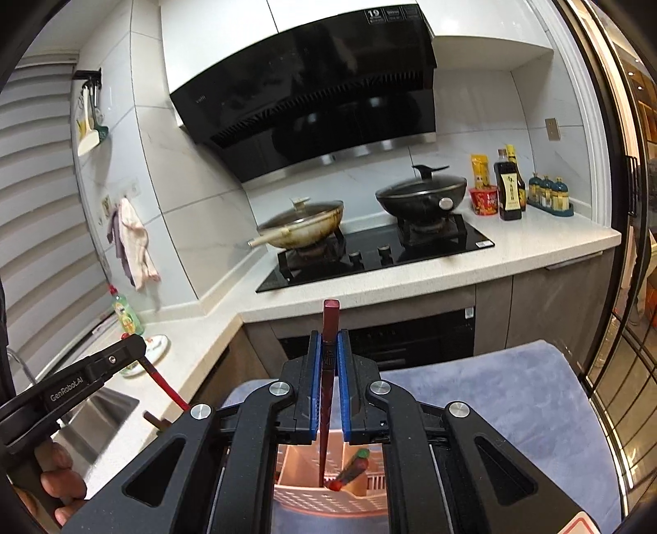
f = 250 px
How far away does the surface at column 531, row 291 sit from the point where this was shot?
(1) 16 cm
(2) 30 cm
(3) 56 cm
3

At what distance from the camera does the surface at column 298, row 312 appear?
(1) 69 cm
(2) 39 cm
1

please estimate depth for the surface at column 434, row 151
(1) 96 cm
(2) 62 cm
(3) 230 cm
(4) 149 cm
1

